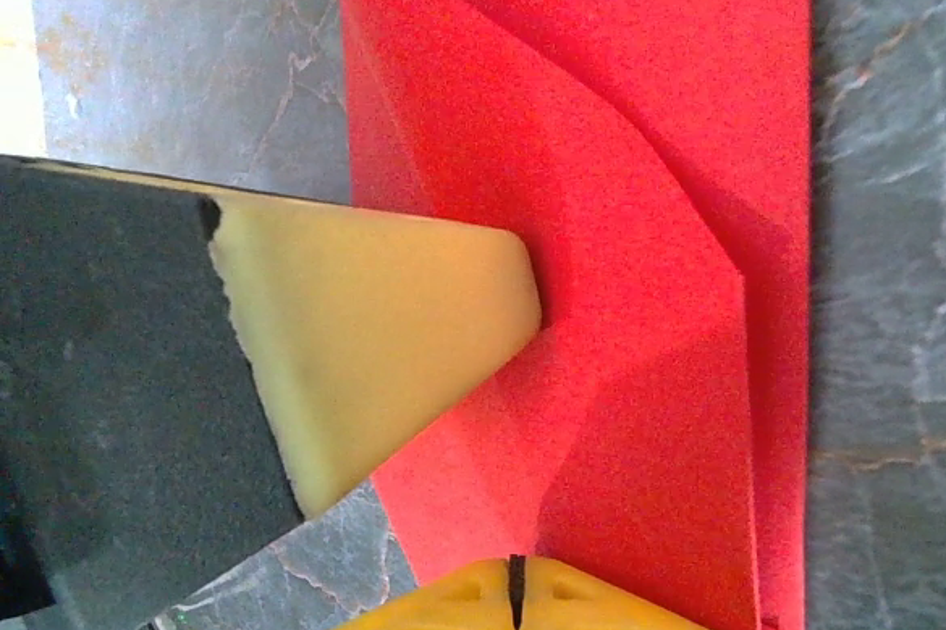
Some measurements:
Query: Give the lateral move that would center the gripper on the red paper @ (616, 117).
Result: right 1.0 centimetres
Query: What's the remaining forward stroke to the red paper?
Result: roughly 1.0 centimetres
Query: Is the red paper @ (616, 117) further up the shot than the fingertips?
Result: yes
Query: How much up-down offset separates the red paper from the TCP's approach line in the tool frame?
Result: up 6.5 centimetres
